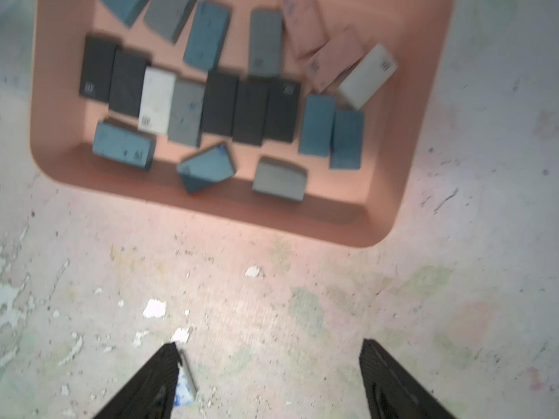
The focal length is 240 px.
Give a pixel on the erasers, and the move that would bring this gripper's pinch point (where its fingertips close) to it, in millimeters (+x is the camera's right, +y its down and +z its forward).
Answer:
(218, 108), offset (-44, -130, 98)

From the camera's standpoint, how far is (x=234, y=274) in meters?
0.221

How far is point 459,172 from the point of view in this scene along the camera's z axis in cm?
22.9

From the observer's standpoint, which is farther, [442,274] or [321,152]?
[442,274]

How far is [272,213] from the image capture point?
21.3 centimetres

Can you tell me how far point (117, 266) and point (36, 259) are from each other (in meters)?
0.075

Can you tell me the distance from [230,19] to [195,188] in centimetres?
13.3

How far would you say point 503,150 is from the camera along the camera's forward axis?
230mm

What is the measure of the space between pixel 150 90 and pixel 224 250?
141 millimetres

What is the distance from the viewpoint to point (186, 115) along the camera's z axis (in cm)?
19.1

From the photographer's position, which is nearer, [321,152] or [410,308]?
[321,152]

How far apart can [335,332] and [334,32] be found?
0.253m

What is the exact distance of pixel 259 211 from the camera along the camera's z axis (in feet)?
0.684

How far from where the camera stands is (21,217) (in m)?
0.198

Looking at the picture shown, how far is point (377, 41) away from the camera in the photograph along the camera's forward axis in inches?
8.01

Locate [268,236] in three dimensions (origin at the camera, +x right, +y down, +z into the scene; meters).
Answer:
(-0.011, 0.024, 0.220)

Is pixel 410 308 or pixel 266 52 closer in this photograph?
pixel 266 52

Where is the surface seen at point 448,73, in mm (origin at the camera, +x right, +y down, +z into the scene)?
(145, -110, 219)
